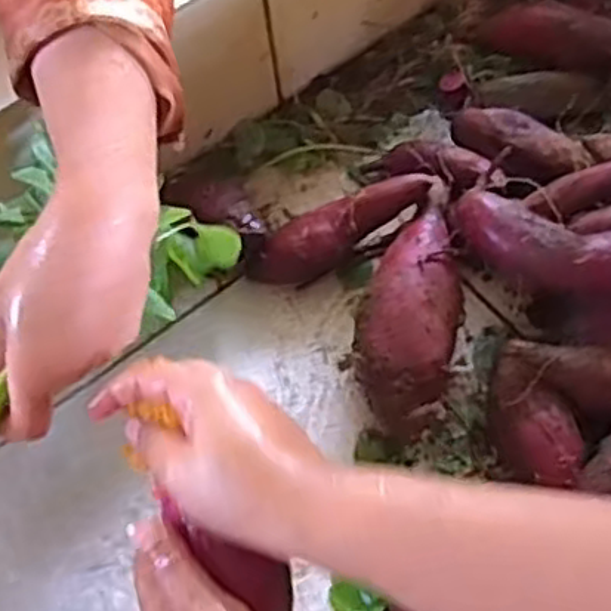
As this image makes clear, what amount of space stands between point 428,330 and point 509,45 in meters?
0.27

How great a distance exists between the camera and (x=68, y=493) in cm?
57.2

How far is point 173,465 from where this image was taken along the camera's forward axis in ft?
1.38

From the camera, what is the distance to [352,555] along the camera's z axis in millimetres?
378

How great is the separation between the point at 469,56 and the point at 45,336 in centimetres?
40.0

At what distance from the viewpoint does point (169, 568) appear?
0.42 m

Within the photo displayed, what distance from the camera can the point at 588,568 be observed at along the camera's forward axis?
335mm

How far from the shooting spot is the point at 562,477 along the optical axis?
51.3 cm

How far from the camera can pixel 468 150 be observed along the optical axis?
62.2 cm

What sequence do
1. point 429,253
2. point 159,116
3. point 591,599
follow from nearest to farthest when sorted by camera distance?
1. point 591,599
2. point 159,116
3. point 429,253

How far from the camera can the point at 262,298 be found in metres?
0.63

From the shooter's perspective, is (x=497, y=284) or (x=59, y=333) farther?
(x=497, y=284)

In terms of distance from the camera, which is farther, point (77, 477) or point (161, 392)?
point (77, 477)

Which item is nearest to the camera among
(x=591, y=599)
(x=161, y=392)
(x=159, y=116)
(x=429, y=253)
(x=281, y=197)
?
(x=591, y=599)

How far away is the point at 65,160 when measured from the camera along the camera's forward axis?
451 mm

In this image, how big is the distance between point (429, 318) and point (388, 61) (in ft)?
0.88

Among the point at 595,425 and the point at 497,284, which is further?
the point at 497,284

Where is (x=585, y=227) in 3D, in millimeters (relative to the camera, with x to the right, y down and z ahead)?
(179, -50, 571)

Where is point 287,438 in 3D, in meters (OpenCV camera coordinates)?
(-0.008, 0.059, 0.417)

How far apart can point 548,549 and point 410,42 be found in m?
0.48

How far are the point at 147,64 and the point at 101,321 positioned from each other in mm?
139

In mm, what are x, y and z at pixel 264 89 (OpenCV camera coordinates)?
(-32, -166, 686)

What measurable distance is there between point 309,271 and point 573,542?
0.31 meters
